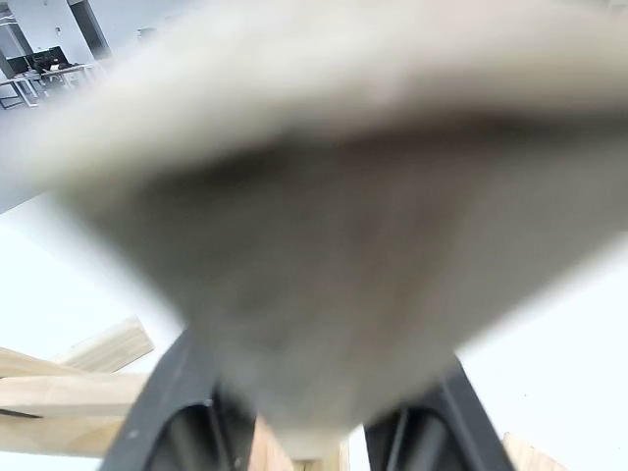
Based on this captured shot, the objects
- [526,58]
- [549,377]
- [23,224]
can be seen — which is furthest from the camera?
[23,224]

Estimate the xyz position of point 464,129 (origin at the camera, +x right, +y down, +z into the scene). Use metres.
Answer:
(0.015, -0.013, 0.030)

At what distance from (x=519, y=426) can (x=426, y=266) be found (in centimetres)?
21.7

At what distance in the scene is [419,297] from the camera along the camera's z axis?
42 mm

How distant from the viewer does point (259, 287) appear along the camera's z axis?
42 mm

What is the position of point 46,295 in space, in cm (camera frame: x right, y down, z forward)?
(-32.3, 5.2, 36.0)

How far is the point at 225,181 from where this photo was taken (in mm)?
33

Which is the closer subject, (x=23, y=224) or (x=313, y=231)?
(x=313, y=231)

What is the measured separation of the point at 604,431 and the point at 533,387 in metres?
0.04

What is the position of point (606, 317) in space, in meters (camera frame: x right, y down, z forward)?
(0.232, 0.051, 0.232)

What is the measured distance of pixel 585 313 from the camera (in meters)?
0.24

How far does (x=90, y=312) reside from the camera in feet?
1.07

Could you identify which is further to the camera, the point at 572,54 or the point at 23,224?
the point at 23,224

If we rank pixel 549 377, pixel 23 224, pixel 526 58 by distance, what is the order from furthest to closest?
pixel 23 224 > pixel 549 377 > pixel 526 58

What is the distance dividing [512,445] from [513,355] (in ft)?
0.24

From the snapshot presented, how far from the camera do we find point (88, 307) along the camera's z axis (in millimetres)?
333

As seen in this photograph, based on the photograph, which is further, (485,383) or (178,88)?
(485,383)

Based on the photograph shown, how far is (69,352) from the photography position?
27.5 centimetres

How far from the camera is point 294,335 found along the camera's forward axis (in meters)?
0.05

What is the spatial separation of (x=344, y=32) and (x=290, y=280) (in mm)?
30

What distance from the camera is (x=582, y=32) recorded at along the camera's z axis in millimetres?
31

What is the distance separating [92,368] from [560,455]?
13.99 inches

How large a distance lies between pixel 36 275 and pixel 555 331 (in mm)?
584
